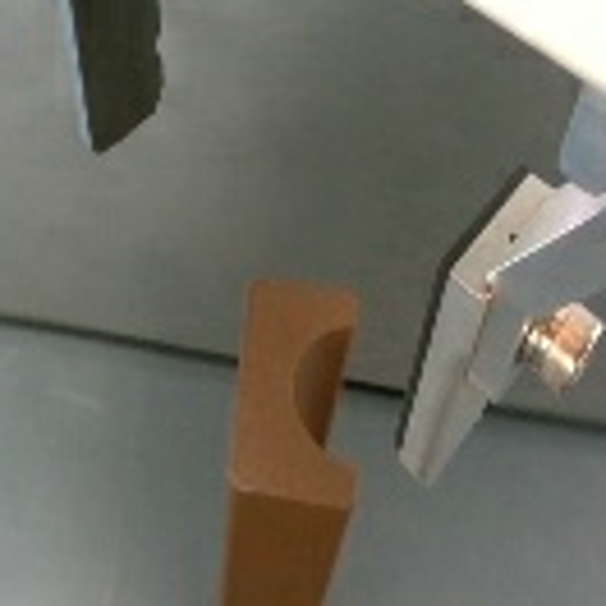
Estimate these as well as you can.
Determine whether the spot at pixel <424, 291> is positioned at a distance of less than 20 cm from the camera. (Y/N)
N

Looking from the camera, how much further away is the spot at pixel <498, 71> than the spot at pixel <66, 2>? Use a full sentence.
With the spot at pixel <66, 2> set to zero depth, the spot at pixel <498, 71> sits at 20.5 cm.

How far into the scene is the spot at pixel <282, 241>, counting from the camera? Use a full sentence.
The scene depth at the spot at pixel <282, 241> is 34.5 cm.

